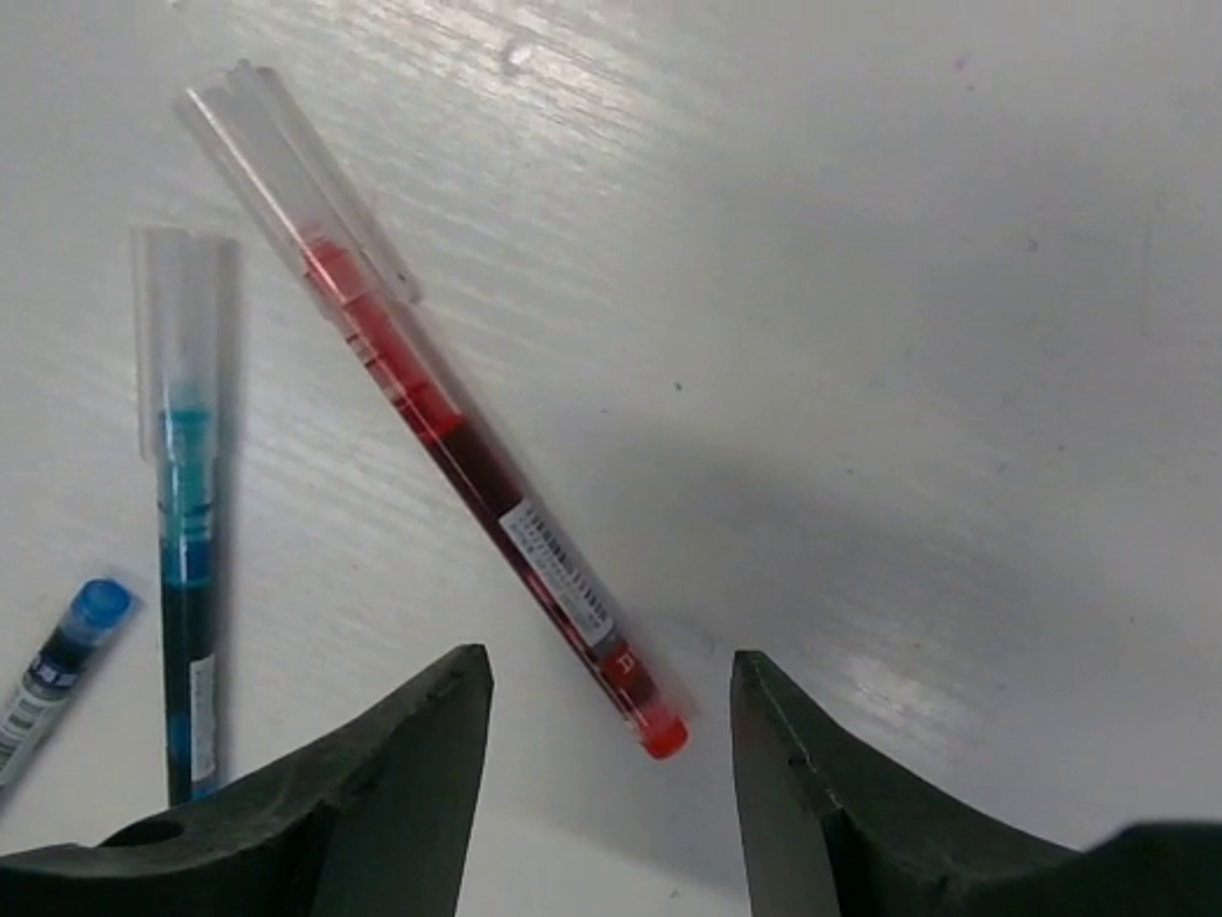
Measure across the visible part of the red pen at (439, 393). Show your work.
Real size ~ 14.2 cm
Opposite edges: (219, 82), (685, 741)
Apparent size = sqrt((685 - 219)**2 + (741 - 82)**2) = 807 px
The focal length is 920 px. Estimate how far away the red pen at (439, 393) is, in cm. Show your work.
Depth = focal length * real size / apparent size = 920 * 14.2 / 807 = 16.2 cm
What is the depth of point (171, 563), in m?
0.173
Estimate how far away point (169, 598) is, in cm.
17.6
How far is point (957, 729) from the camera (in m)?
0.179
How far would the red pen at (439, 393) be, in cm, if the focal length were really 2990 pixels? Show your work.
Depth = focal length * real size / apparent size = 2990 * 14.2 / 807 = 52.6 cm
